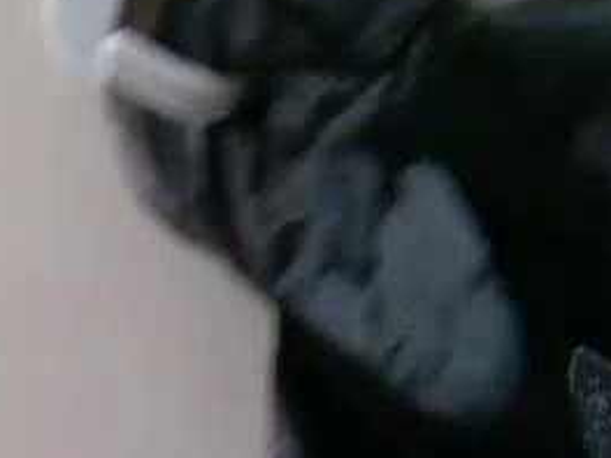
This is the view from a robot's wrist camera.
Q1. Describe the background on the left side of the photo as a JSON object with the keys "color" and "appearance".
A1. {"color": "pale pinkish beige", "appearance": "plain and smooth"}

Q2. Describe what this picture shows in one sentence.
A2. A blurry close-up shows dark, wrinkled material with a grey-blue patch and a short white bar-like piece at the upper left, against a plain pale background.

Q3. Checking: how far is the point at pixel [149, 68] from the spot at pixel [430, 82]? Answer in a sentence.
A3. The real-world distance between the point at pixel [149, 68] and the spot at pixel [430, 82] is approximately 4.7 cm.

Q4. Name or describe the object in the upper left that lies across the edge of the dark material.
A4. a short white bar-like piece

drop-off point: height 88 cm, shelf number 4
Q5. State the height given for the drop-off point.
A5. 88 cm

